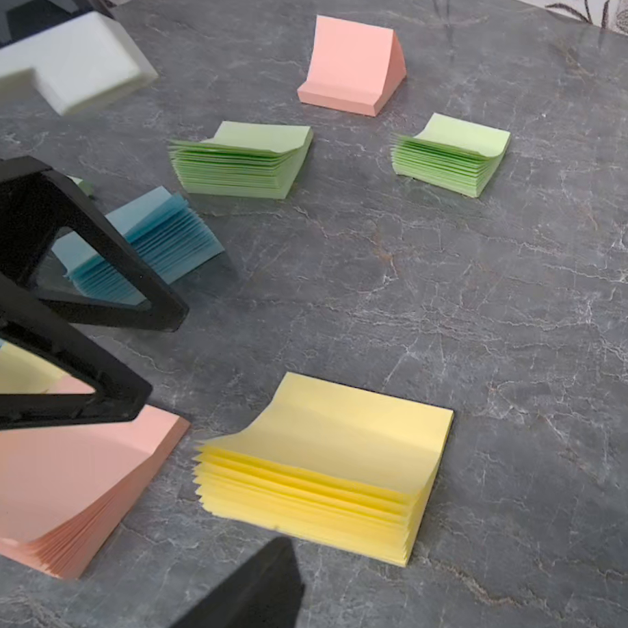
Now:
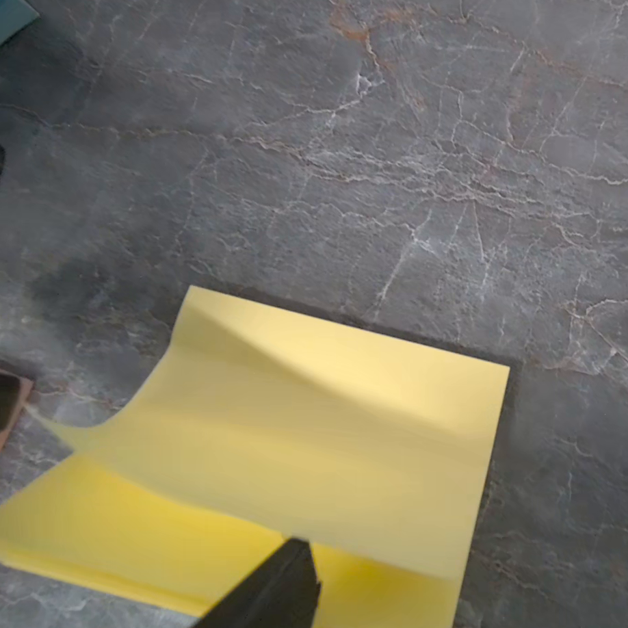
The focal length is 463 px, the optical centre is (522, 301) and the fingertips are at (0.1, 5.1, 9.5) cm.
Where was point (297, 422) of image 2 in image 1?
[335, 439]
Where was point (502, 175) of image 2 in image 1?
[456, 321]
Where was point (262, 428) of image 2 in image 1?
[316, 442]
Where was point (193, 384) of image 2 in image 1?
[283, 418]
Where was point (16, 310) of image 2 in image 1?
[187, 388]
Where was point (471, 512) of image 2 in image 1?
[428, 474]
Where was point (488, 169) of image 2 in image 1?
[449, 319]
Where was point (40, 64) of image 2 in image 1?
[220, 271]
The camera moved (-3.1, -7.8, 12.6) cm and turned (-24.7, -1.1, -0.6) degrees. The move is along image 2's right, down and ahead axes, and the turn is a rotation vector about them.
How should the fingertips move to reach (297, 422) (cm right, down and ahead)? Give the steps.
Same point in image 1: (335, 439)
Lens distortion: small
Without the rotation = (335, 439) rotated by (24.7, 1.1, 0.6) degrees = (351, 233)
Parallax in y = 233 - 422 = -189 px
Pixels from centre = 233 - 301 = -68 px
Depth = (focal length * move down - pixels from centre * move ahead) / parallax = (463 * (-7.8) - (-68) * 12.6) / (-189) = (-3611.4 - (-856.8)) / (-189) = -2754.6 / (-189) = 14.6 cm
Right of the camera: about -7.1 cm
Down from the camera: about 3.6 cm
Offset = (right, down, depth) - fingertips = (-7.1, 3.6, 14.6) - (0.1, 5.1, 9.5) = (-7.2, -1.5, 5.1) cm
Is that point where the fingertips would close? no
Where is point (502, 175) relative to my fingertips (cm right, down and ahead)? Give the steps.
Same point in image 1: (456, 321)
Lens distortion: small, but non-square pixels can throw off triangulation
Depth by eye: about 16.6 cm
Right of the camera: about -0.7 cm
Down from the camera: about -4.2 cm
Offset = (right, down, depth) - fingertips = (-0.7, -4.2, 16.6) - (0.1, 5.1, 9.5) = (-0.8, -9.3, 7.1) cm
Is that point where the fingertips would close? no
